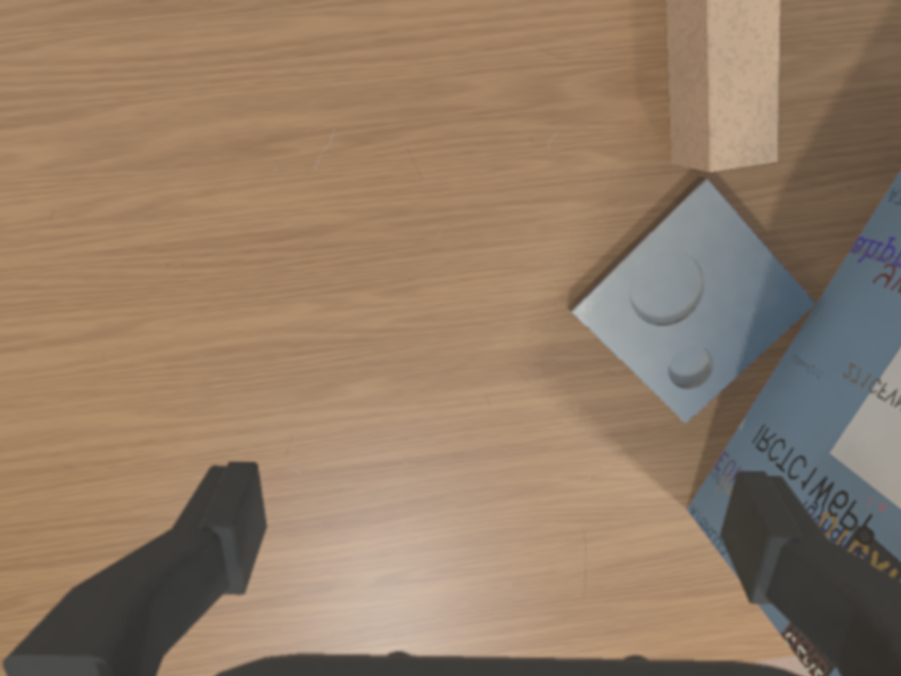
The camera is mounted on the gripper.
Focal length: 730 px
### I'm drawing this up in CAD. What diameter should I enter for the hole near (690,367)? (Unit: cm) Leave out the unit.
2

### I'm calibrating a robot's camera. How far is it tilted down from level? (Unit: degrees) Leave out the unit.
72

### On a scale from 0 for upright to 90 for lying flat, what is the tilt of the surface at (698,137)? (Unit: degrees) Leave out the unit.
0

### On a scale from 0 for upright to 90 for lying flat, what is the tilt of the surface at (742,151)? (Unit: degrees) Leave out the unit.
90

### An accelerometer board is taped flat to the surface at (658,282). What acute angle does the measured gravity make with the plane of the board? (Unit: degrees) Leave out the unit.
90

